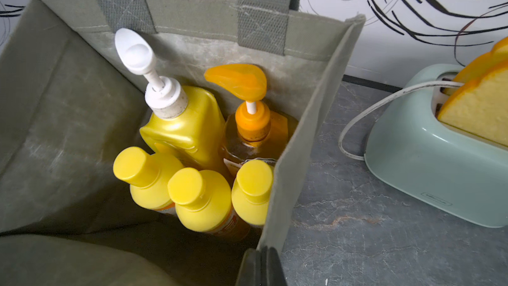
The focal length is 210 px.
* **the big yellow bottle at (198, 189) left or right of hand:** left
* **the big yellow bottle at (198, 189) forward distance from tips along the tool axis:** 6.4 centimetres
